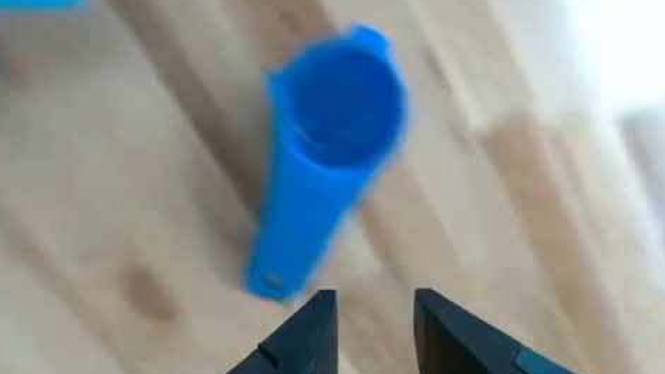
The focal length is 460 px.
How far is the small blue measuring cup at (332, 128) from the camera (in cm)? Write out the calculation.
True span ≈ 10.9 cm
Opposite edges: (318, 263), (343, 32)
Apparent span = √((343 − 318)² + (263 − 32)²) = 232 px
Distance = focal length × true span / apparent span = 460 × 10.9 / 232 = 21.6 cm
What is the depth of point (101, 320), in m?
0.224
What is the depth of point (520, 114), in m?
0.272
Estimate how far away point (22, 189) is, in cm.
20.8
